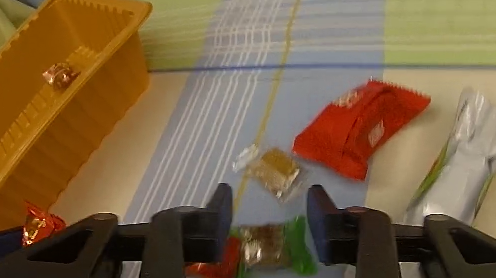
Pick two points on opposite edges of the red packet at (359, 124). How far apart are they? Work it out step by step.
Actual size ≈ 3.5 cm
Edge pixels: (333, 101), (383, 144)
Size in pixels = √((383 - 333)² + (144 - 101)²) = 66 px
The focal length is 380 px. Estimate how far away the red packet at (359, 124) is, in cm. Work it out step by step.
Distance from the camera = focal length × actual size / size in pixels = 380 × 3.5 / 66 = 20.2 cm
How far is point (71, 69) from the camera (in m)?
0.37
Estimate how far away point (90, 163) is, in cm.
27.1
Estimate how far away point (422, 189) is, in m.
0.16
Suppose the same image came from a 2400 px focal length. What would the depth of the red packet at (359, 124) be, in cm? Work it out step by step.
Distance from the camera = focal length × actual size / size in pixels = 2400 × 3.5 / 66 = 127.3 cm
